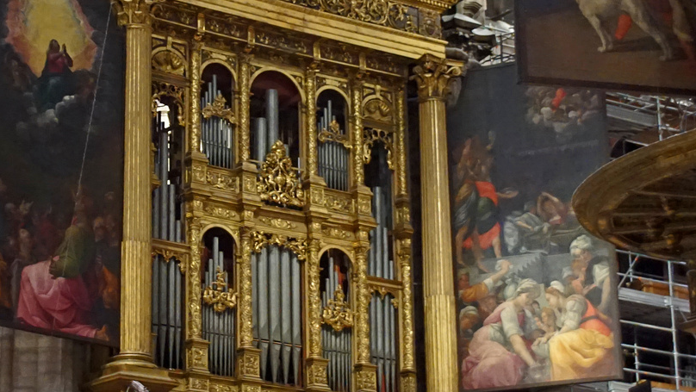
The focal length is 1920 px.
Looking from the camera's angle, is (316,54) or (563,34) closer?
(563,34)

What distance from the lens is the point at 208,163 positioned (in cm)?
1801

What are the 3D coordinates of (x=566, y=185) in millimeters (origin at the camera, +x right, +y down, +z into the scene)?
(2147, -104, 19013)

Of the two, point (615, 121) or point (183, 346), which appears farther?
point (615, 121)

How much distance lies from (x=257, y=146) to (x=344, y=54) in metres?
1.46

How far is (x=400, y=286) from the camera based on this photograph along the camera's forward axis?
62.2 ft

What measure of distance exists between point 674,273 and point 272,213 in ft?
24.6

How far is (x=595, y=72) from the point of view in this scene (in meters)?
10.8

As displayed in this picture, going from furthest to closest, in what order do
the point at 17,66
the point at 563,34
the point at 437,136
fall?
the point at 437,136 → the point at 17,66 → the point at 563,34

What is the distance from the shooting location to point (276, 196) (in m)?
18.4

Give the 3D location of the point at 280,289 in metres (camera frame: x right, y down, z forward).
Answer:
(-0.64, 0.87, 18.13)

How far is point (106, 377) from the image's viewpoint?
16.4 metres

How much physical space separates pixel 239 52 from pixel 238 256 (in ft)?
6.74

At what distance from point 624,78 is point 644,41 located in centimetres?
23

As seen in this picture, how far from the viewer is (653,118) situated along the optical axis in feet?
76.2

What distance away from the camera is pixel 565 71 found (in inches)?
425

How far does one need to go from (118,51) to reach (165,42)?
67 centimetres

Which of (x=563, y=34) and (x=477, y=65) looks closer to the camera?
(x=563, y=34)

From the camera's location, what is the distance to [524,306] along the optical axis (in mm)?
18716

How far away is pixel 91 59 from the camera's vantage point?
1722cm

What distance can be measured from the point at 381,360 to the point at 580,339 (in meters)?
1.92

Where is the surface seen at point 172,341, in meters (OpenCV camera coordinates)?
(-1.57, 1.30, 17.30)

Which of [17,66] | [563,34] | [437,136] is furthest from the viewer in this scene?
[437,136]
